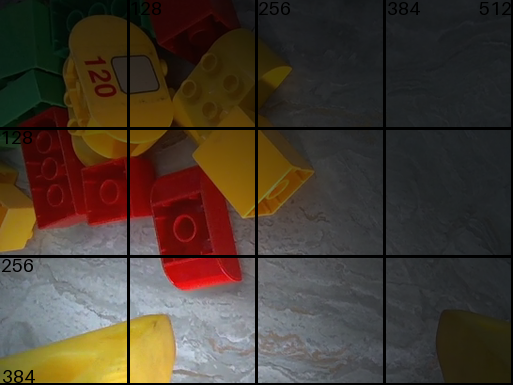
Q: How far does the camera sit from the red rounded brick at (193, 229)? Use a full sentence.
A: The red rounded brick at (193, 229) appears at a camera distance of 177 millimetres.
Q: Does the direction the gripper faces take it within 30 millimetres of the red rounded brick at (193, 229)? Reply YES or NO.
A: NO.
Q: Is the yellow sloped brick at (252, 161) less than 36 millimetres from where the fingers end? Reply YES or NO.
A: NO.
